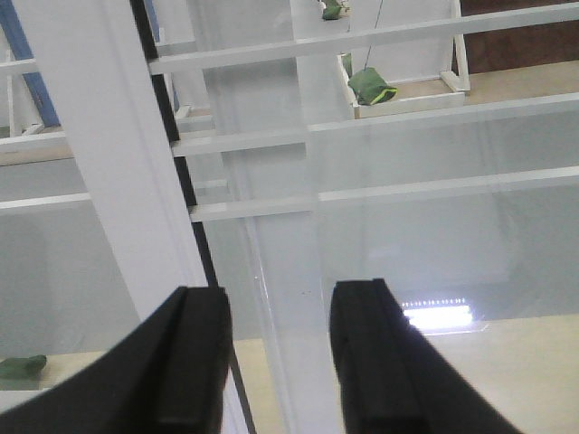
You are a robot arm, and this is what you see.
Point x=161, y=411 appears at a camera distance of 3.0 inches.
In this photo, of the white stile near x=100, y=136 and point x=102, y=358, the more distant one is the white stile near x=100, y=136.
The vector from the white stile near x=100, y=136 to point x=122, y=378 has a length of 12.7 inches.
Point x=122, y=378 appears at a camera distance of 2.9 inches.
